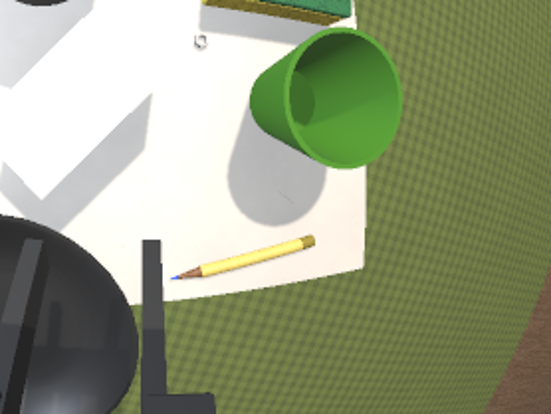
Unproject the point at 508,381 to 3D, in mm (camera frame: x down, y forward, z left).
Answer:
(939, 1984, -1303)

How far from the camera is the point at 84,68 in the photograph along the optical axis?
186mm

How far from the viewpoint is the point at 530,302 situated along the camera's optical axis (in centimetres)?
49.6

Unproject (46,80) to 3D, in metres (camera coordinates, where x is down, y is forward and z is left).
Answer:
(-0.061, 0.180, 0.110)

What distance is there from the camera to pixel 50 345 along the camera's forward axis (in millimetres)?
281

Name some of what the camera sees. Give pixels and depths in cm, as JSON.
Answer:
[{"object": "block", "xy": [70, 102], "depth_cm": 18.6}, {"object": "cup", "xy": [331, 98], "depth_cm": 29.6}, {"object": "pen", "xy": [248, 258], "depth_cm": 31.6}]

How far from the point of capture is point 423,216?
38.6cm

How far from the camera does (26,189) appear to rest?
25.5 centimetres

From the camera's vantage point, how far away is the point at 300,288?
35.1 centimetres

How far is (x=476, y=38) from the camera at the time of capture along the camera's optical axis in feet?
1.238

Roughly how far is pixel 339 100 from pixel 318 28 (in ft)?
0.216

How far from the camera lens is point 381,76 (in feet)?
0.806
